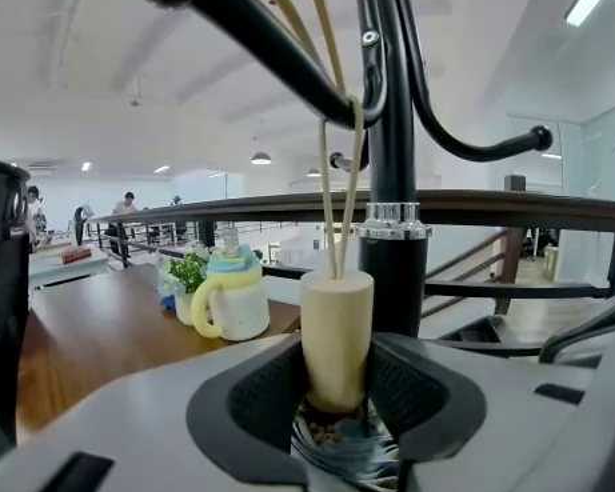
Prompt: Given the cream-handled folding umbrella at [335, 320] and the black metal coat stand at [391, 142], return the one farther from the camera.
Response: the black metal coat stand

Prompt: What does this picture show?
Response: A gripper is holding a cream-coloured handle hanging by a cord from a black stand, beside a wooden table in a bright indoor space.

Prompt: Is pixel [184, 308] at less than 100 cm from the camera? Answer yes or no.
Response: yes

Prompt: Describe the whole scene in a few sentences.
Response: A gripper holds a pale cylindrical handle whose cord is looped over an arm of a black metal stand. To the left is a brown wooden table with a white and yellow mug and a small green plant on it. Behind are a dark railing and a bright, white-walled indoor space with people in the distance on the left.

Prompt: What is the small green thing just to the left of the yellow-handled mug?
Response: A small potted plant

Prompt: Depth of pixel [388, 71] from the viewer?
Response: roughly 9.5 cm

